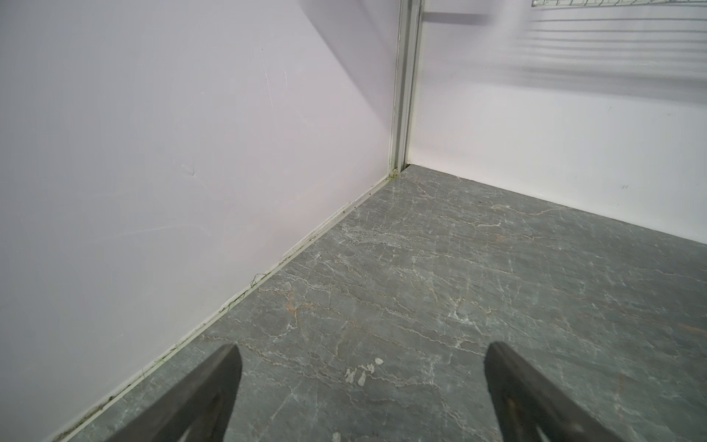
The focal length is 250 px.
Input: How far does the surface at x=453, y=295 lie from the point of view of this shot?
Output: 290 millimeters
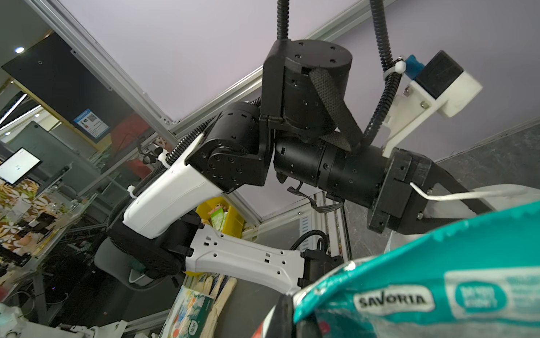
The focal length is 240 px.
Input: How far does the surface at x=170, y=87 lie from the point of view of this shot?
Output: 590 millimeters
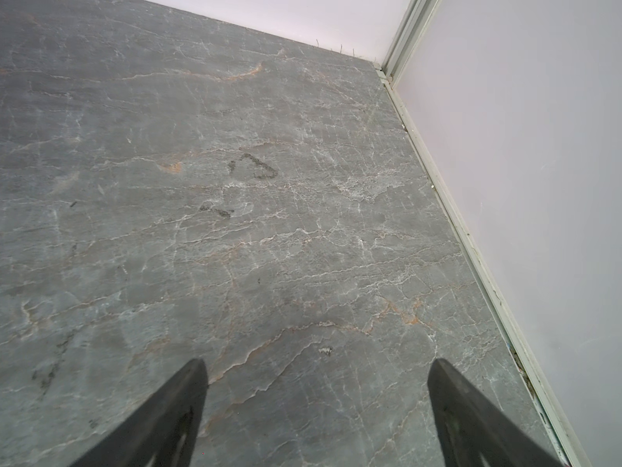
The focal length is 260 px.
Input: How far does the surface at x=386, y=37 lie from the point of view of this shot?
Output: 476 millimeters
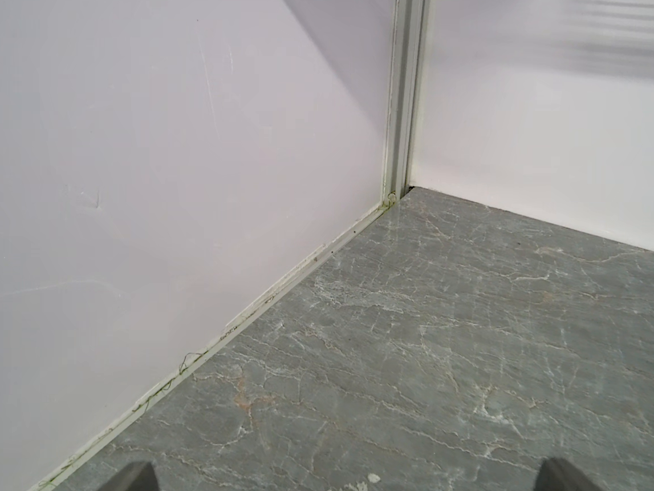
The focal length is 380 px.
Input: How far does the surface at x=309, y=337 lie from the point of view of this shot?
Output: 341 millimeters
